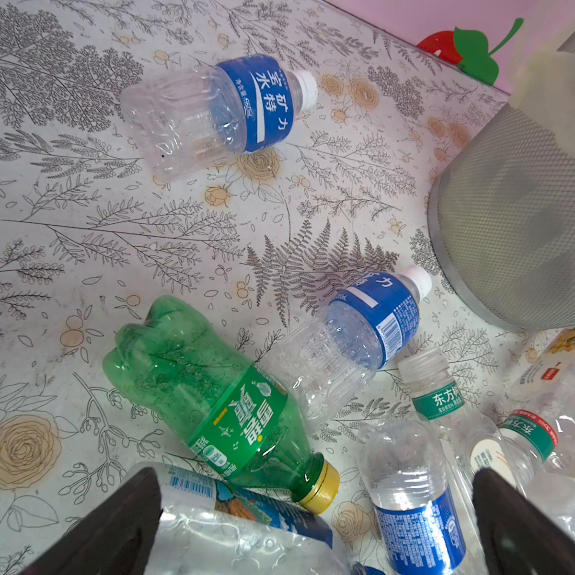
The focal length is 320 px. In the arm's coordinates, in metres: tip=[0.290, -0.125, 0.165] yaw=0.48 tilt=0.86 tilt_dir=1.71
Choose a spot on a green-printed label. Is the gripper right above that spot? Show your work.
Green-printed label: at (228, 438)
Going straight down, the gripper lands at: (250, 457)
Gap right in the picture ≈ -0.013 m
Gap up in the picture ≈ 0.010 m
Picture right, in the arm's axes = (cos(yaw), sin(yaw)) = (cos(0.48), sin(0.48)) = (0.887, 0.462)
Picture up, in the arm's axes = (-sin(yaw), cos(yaw)) = (-0.462, 0.887)
Move = gap right × picture right + gap up × picture up = -0.013 × (0.887, 0.462) + 0.010 × (-0.462, 0.887) = (-0.016, 0.003) m
Target = tip + move = (0.290, -0.125) + (-0.016, 0.003) = (0.274, -0.122) m
Distance to move = √((-0.016)² + 0.003²) = 0.016 m
Lined up (within 0.02 m)? 0.016 < 0.02, so yes
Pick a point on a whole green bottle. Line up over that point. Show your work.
Whole green bottle: at (174, 368)
Going straight down, the gripper lands at: (250, 457)
Gap right in the picture ≈ -0.045 m
Gap up in the picture ≈ 0.045 m
Picture right, in the arm's axes = (cos(yaw), sin(yaw)) = (cos(0.48), sin(0.48)) = (0.887, 0.462)
Picture up, in the arm's axes = (-sin(yaw), cos(yaw)) = (-0.462, 0.887)
Move = gap right × picture right + gap up × picture up = -0.045 × (0.887, 0.462) + 0.045 × (-0.462, 0.887) = (-0.061, 0.019) m
Target = tip + move = (0.290, -0.125) + (-0.061, 0.019) = (0.229, -0.106) m
Distance to move = √((-0.061)² + 0.019²) = 0.064 m
Lined up before moving (within 0.02 m)? 0.064 ≥ 0.02, so no
